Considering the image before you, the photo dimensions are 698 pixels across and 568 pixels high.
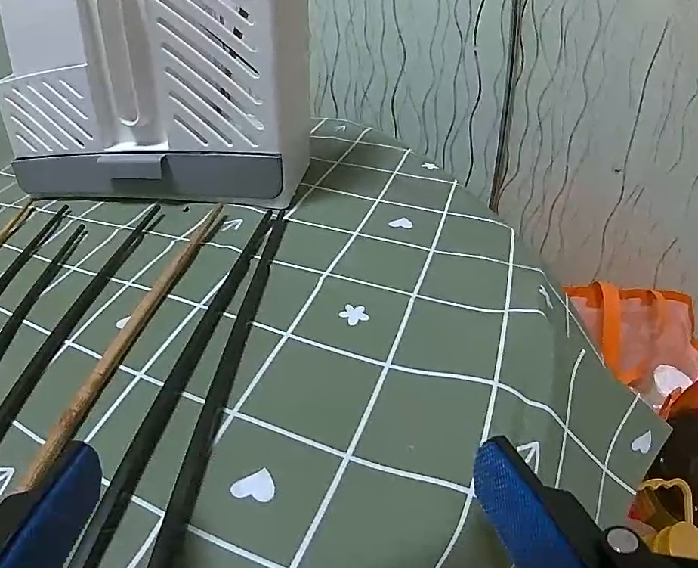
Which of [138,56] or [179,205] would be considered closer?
[138,56]

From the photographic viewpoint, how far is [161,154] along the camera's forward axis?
288 mm

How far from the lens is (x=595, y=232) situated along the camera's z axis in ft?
2.048

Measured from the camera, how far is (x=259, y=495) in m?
0.149

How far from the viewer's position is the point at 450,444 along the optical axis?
16.9 cm

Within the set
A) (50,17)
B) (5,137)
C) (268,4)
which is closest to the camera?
(268,4)

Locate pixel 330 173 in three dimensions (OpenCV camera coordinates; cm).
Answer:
(-1.3, -8.7, 36.0)

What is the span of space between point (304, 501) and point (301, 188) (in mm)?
239

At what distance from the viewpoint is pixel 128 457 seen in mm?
154

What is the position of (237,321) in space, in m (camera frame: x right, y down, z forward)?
(-0.053, 0.018, 0.218)

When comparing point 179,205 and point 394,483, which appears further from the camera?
point 179,205

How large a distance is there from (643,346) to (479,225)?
1.340 ft

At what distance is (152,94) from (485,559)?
12.43 inches

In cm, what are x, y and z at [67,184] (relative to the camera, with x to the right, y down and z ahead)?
(-21.6, -8.3, 31.0)

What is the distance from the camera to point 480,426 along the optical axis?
0.175 m

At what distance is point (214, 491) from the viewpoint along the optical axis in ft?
0.486

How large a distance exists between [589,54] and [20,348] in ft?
2.162

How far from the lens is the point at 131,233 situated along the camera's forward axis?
28.0 centimetres

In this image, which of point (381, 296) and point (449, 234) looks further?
point (449, 234)

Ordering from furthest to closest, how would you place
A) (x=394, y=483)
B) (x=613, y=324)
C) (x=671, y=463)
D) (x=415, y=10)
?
(x=415, y=10) > (x=613, y=324) > (x=671, y=463) > (x=394, y=483)

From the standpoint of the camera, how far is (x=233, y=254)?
0.861 ft

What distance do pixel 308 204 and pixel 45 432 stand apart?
222mm

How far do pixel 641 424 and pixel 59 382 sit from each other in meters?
0.304
